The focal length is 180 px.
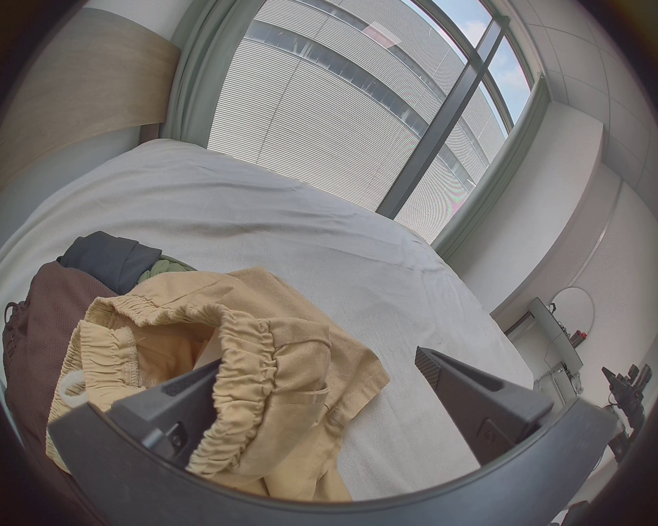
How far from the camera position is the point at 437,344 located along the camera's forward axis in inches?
14.90

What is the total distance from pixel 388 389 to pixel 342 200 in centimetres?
99.8

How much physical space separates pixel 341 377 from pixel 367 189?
1.37 metres

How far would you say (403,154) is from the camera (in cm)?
118.7

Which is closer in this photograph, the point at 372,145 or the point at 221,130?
the point at 221,130

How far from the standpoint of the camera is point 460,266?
1.74 metres

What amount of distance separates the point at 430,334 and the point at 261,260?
437 millimetres

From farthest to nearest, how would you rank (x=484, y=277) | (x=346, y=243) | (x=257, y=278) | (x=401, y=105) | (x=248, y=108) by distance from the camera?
1. (x=484, y=277)
2. (x=401, y=105)
3. (x=248, y=108)
4. (x=346, y=243)
5. (x=257, y=278)

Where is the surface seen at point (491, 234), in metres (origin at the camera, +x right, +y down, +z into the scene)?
(1.746, -0.311, 1.471)

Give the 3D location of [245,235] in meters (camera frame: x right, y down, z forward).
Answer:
(-0.176, -0.059, 0.356)

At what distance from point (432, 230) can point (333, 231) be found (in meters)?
1.50

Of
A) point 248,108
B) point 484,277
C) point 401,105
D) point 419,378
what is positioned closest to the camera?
point 419,378

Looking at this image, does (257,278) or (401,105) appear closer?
(257,278)

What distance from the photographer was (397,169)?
125.9cm

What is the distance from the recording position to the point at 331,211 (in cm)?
74.8

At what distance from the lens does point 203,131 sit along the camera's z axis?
65.6 centimetres

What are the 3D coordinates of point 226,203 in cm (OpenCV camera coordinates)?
(-26.6, -15.6, 40.9)

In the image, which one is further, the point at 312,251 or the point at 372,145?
the point at 372,145

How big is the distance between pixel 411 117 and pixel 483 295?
181.5cm

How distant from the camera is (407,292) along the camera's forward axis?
1.681 ft

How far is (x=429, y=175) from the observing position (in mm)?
1231

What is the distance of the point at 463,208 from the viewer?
1440 mm

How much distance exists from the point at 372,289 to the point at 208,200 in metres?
0.47
